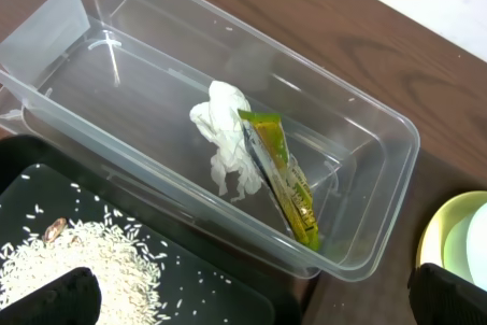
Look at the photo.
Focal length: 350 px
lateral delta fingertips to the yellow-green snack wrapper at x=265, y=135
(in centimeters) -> 1.2 centimeters to the right.
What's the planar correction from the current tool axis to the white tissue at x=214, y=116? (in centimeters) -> 3.3 centimeters to the left, 3.0 centimeters down.
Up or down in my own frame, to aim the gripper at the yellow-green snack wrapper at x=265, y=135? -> Down.
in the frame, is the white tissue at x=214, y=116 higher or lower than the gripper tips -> Higher.
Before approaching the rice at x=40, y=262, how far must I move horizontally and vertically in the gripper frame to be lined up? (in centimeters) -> 16.8 centimeters to the left, 12.1 centimeters down.
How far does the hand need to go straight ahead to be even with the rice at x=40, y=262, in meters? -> Roughly 0.141 meters.
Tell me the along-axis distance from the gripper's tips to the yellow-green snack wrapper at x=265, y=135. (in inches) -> Roughly 8.5 inches.
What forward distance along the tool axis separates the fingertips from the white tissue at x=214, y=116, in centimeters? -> Roughly 22.6 centimeters.
